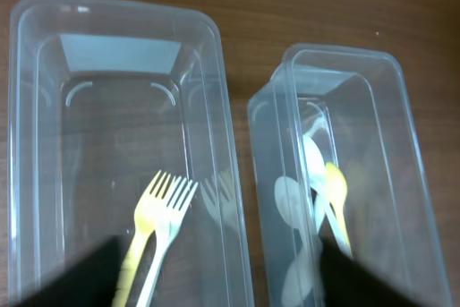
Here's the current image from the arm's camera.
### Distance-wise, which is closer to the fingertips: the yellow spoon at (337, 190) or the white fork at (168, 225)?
white fork

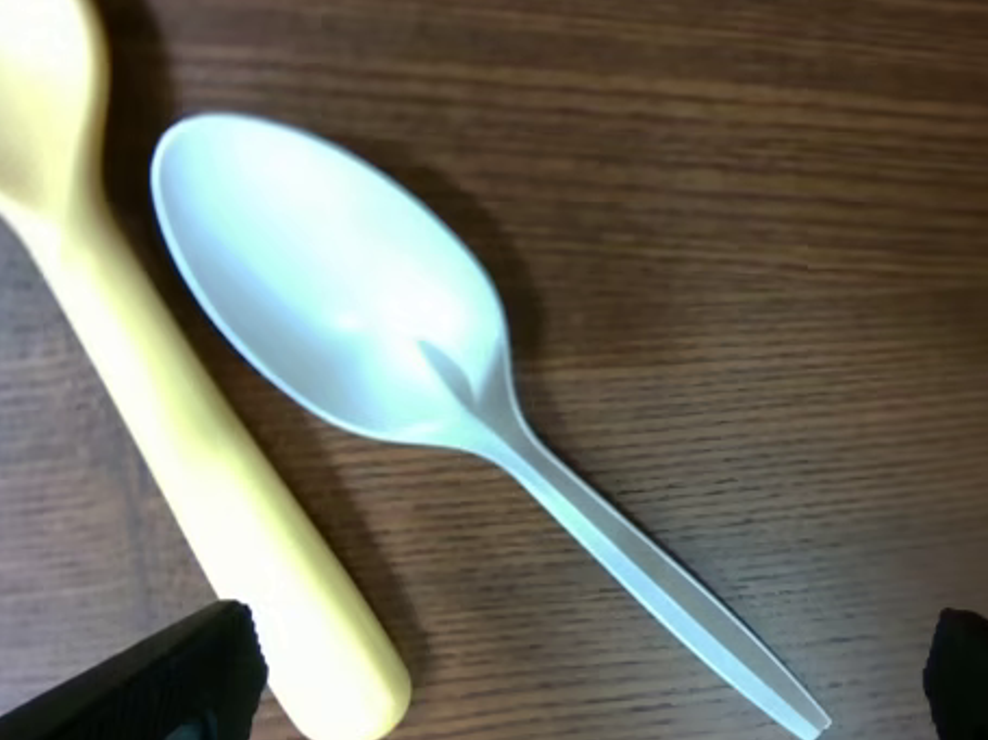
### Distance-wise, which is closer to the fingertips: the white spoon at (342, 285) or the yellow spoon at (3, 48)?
white spoon

